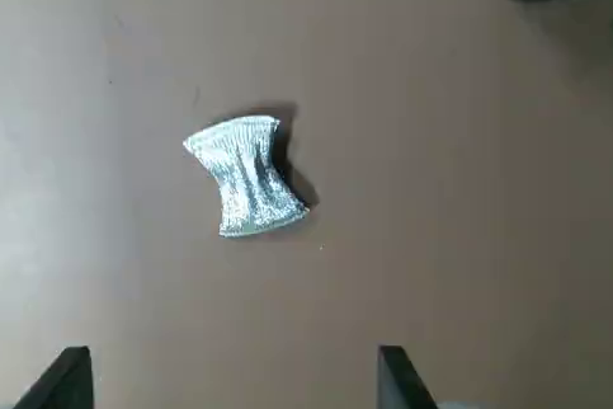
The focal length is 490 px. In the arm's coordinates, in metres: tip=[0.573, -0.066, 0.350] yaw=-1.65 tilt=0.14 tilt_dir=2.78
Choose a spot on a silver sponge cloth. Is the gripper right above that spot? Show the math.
Silver sponge cloth: pixel (245, 175)
Going straight down, the gripper lands at: (270, 153)
Gap right in the image ≈ -0.023 m
Gap up in the image ≈ -0.021 m
Image right, in the arm's axes = (cos(yaw), sin(yaw)) = (cos(-1.65), sin(-1.65)) = (-0.079, -0.997)
Image up, in the arm's axes = (-sin(yaw), cos(yaw)) = (0.997, -0.079)
Move = gap right × image right + gap up × image up = -0.023 × (-0.079, -0.997) + (-0.021) × (0.997, -0.079) = (-0.019, 0.025) m
New position = tip + move = (0.573, -0.066) + (-0.019, 0.025) = (0.554, -0.041) m
Distance to move = √((-0.019)² + 0.025²) = 0.031 m
Lined up (within 0.02 m)? 0.031 ≥ 0.02, so no
